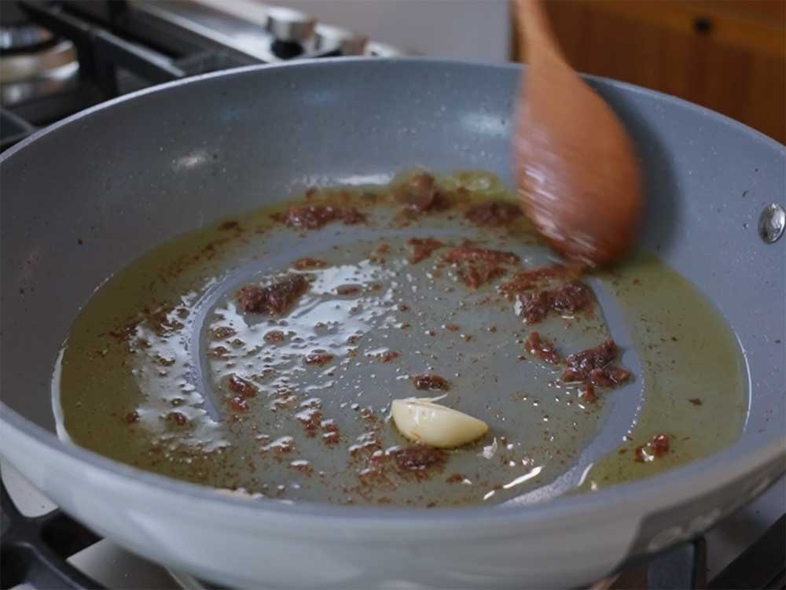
closest to cam between the garlic clove seen at (435, 423) and point (192, 109)?
1. point (192, 109) 2. the garlic clove seen at (435, 423)
Answer:
2
I'd like the distance from the camera to point (507, 439).
1. 17 inches 2. 11 inches
Answer:
1
Depth reading at point (642, 507)?
1. 59 inches 2. 36 inches 3. 13 inches 4. 21 inches
Answer:
3
